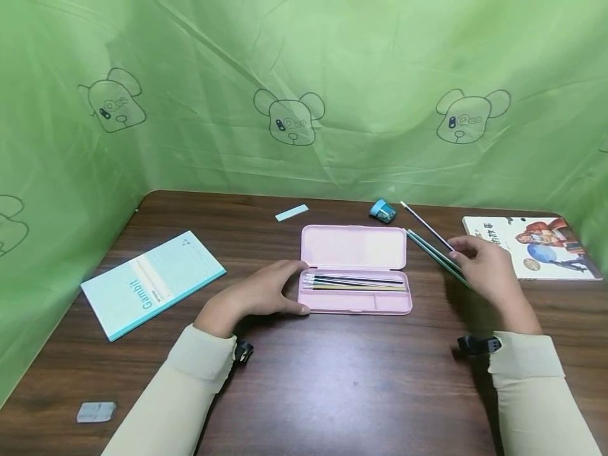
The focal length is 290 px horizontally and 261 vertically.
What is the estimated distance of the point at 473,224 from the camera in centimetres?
62.7

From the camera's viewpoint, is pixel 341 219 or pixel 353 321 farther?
pixel 341 219

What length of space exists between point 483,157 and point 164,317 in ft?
2.234

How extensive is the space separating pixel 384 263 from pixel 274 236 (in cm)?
23.3

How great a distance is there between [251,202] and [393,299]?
40.0cm

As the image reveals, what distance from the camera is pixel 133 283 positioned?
1.871ft

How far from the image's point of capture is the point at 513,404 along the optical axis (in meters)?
0.357

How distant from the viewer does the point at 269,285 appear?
0.450 metres

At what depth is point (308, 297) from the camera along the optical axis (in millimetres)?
524

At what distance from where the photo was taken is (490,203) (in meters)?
0.685

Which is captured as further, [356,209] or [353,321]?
[356,209]

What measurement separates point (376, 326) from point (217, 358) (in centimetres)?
25.7

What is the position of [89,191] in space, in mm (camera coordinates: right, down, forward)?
(-346, -65, 508)

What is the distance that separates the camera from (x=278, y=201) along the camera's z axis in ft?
2.339

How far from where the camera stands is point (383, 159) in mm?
587

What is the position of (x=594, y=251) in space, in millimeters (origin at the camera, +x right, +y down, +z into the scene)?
(607, 54, 569)

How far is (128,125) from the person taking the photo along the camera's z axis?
23.20 inches

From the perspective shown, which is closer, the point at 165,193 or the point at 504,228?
the point at 504,228

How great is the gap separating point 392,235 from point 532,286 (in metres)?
0.293

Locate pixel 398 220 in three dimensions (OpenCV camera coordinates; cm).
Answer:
(21.5, -1.9, 65.2)

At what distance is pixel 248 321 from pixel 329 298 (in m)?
0.146

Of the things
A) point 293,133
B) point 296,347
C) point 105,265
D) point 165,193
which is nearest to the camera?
point 296,347

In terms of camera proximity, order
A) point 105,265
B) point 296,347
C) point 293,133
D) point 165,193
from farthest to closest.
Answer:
point 165,193
point 105,265
point 293,133
point 296,347
